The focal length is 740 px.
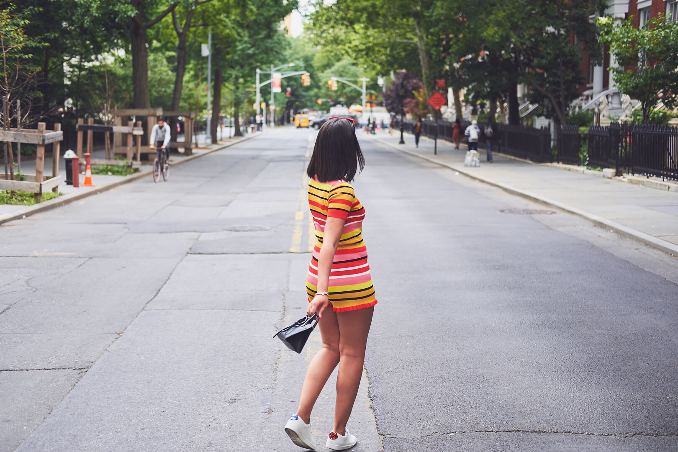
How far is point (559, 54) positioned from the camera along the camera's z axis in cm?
2856

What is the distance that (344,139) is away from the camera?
12.4 feet

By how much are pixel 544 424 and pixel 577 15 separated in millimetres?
27390

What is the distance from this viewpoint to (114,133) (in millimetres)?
25812

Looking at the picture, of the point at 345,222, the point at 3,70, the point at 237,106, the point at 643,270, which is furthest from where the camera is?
the point at 237,106

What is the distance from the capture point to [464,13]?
28.7m

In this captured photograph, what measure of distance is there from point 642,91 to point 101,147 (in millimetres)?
25552

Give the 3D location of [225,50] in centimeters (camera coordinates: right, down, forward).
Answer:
(-691, -1074, 4525)

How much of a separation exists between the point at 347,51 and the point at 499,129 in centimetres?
1447

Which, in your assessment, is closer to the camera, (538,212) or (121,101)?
(538,212)

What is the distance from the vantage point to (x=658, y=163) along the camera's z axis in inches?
755

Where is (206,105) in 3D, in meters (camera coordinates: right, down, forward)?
(-8.41, -7.69, 47.22)

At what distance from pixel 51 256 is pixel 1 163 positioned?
17.6m

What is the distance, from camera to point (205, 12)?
3725 cm

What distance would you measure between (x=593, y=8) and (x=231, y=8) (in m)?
17.7

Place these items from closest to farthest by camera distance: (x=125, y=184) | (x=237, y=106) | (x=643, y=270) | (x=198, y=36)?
(x=643, y=270), (x=125, y=184), (x=198, y=36), (x=237, y=106)

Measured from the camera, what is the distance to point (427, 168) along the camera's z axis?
2780 cm

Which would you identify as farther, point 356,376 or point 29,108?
point 29,108

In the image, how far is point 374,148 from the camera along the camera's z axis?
44062 mm

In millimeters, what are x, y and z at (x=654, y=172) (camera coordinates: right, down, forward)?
(8249, -1394, 19375)

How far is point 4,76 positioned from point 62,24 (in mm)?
13614

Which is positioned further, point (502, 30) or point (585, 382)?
point (502, 30)

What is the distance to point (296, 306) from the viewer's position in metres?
7.28
